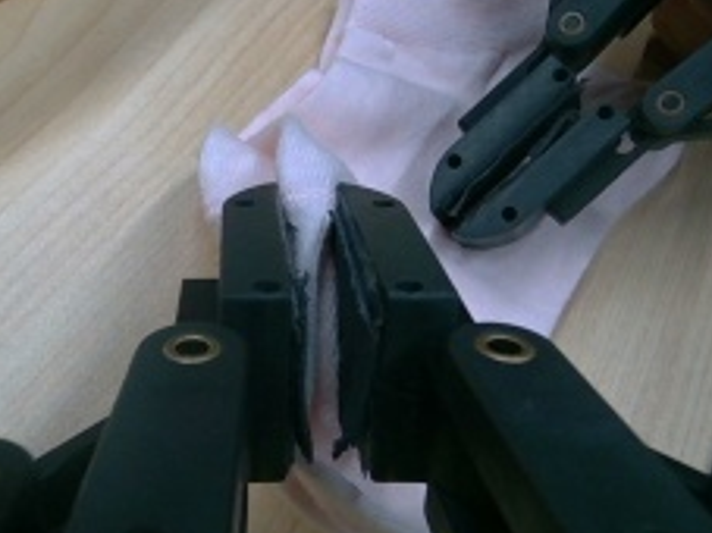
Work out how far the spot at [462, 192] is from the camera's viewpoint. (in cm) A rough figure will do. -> 16 centimetres
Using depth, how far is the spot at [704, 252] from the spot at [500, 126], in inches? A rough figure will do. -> 3 inches
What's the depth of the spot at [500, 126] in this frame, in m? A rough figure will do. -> 0.15 metres
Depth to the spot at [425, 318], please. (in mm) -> 72 millimetres
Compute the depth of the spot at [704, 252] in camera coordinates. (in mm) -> 193 millimetres
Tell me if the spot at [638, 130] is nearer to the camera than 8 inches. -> Yes
